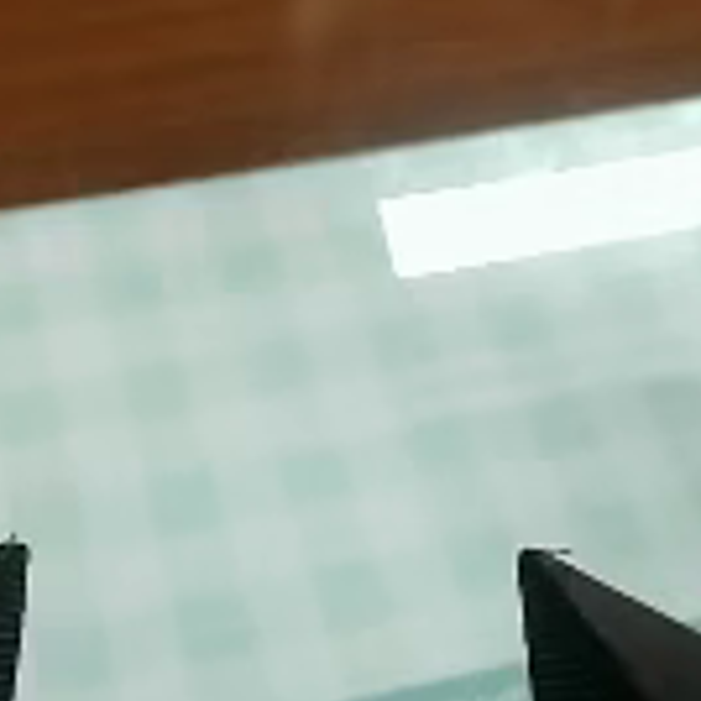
Q: which is deeper the spot at pixel (23, 112) or the spot at pixel (107, 661)
A: the spot at pixel (23, 112)
Q: Depth-wise, which is further back, the spot at pixel (326, 44) or the spot at pixel (264, 358)?
A: the spot at pixel (326, 44)
Q: From the camera, how far is the spot at pixel (462, 656)? Answer in centimeters. No need to be exact.
A: 67cm
Q: From the camera, how far is the spot at pixel (687, 651)? Answer in centimeters. No need to be exact.
A: 10cm
Q: Roughly how far is the spot at pixel (300, 269) from the spot at pixel (687, 651) in the actual scene? Answer in centimeters. No need to be exact.
A: 71cm
